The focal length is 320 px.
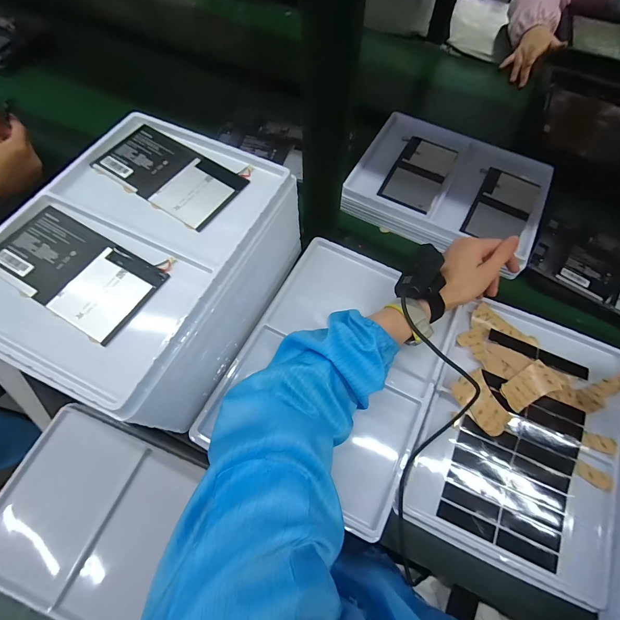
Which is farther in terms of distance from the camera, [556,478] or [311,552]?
[556,478]

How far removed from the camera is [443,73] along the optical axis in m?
0.894

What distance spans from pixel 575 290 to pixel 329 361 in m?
0.429

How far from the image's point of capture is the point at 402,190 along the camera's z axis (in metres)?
0.556

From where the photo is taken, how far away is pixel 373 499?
1.118 feet

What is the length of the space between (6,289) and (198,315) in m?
0.193

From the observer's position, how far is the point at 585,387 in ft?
1.338

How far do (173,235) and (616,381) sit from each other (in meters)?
0.603

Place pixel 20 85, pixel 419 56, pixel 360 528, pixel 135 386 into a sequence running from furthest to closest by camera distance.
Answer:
1. pixel 419 56
2. pixel 20 85
3. pixel 360 528
4. pixel 135 386

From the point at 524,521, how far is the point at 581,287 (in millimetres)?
356

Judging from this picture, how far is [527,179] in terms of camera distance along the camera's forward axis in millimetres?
570

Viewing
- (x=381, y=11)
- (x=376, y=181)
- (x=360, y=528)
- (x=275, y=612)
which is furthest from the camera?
(x=381, y=11)

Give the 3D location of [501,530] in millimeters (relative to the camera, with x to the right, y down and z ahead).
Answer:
(228, 261, 347)

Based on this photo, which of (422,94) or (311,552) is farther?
(422,94)

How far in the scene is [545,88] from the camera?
753 mm

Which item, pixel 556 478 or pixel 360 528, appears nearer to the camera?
pixel 360 528

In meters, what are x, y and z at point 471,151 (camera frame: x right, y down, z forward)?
(0.315, -0.305, 0.609)

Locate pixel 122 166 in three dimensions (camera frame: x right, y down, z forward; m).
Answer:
(-0.227, -0.173, 0.409)

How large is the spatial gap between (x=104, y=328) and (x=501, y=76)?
1026 mm

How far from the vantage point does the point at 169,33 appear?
147.5cm

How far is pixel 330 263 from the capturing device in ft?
1.554

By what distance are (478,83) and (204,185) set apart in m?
0.844

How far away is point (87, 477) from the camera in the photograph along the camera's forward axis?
508mm
